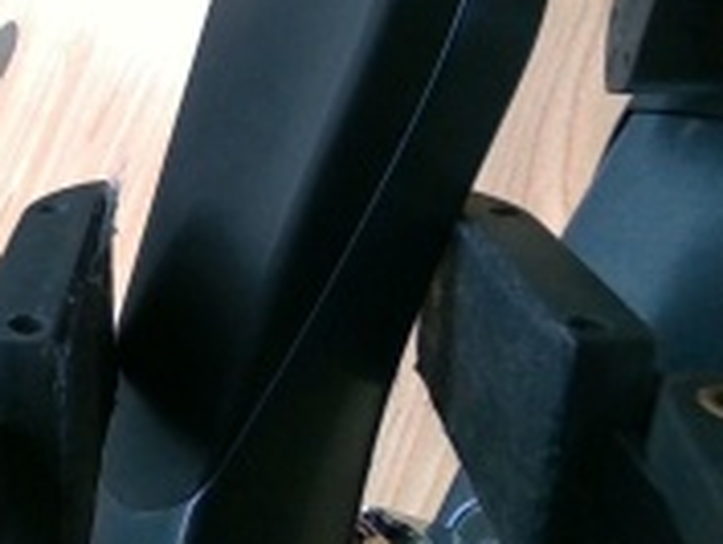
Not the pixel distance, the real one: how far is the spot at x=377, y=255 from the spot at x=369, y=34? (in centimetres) 2.1 centimeters
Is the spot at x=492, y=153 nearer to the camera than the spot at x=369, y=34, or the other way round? the spot at x=369, y=34
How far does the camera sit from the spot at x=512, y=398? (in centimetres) 8.5 centimeters
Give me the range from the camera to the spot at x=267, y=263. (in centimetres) 8.4 centimeters
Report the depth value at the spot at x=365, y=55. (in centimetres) 8.2 centimeters
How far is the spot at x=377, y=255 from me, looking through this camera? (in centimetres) 8.7 centimeters
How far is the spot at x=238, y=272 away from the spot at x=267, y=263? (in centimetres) 0.4 centimeters
